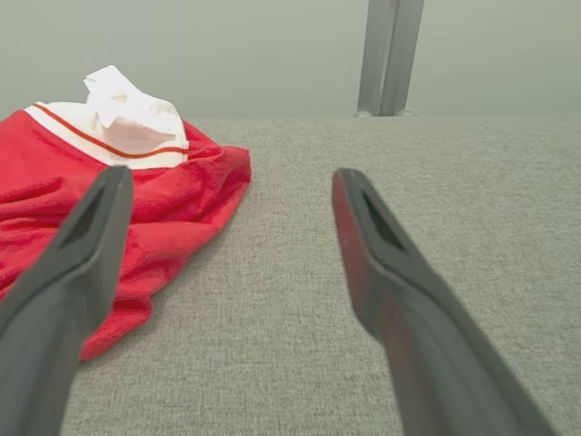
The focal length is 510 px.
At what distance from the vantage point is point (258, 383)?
24.0 centimetres

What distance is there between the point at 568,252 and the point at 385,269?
0.914 feet

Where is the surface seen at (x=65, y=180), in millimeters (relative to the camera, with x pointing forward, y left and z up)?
(249, 116, 19)

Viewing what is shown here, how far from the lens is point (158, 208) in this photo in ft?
0.92

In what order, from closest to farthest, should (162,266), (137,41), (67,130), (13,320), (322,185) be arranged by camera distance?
1. (13,320)
2. (162,266)
3. (67,130)
4. (322,185)
5. (137,41)

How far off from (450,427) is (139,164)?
0.961 ft

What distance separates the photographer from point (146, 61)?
2.365ft

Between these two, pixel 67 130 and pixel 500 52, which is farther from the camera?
pixel 500 52

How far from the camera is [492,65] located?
2.568 ft

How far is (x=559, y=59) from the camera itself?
0.79 m

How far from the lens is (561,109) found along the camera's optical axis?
32.92 inches

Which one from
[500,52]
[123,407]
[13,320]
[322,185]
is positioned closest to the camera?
[13,320]

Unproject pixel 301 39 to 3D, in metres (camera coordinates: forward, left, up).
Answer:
(0.729, -0.018, 0.264)

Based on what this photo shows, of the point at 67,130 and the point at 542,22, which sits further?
the point at 542,22

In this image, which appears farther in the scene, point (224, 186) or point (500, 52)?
point (500, 52)

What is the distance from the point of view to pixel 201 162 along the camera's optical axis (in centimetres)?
30.9

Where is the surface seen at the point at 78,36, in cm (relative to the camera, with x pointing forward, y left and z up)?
(68.8, 31.1, 26.8)

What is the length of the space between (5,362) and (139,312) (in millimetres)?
192

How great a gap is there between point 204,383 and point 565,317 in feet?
0.60

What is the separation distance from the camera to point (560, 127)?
47.3 cm

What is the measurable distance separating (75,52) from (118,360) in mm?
605

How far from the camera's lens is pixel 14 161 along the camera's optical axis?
1.011 feet

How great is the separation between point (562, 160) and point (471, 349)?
0.40 metres
